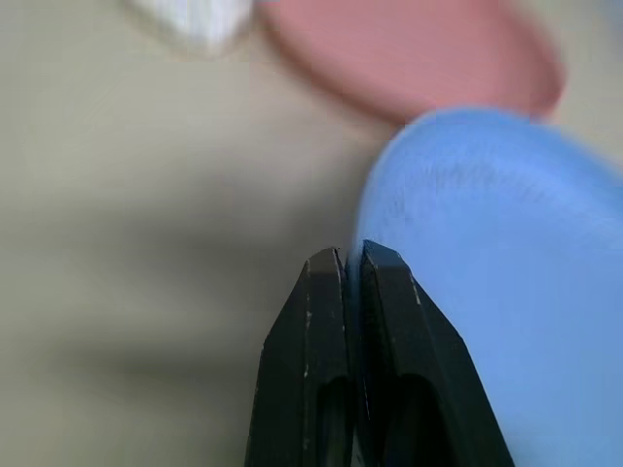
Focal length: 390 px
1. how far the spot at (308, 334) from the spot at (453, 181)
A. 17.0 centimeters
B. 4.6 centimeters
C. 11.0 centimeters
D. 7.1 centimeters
C
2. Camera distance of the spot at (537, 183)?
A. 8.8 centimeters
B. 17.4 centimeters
B
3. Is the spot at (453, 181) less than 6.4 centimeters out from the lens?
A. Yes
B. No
B
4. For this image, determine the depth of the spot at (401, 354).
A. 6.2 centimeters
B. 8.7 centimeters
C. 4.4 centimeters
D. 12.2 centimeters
A
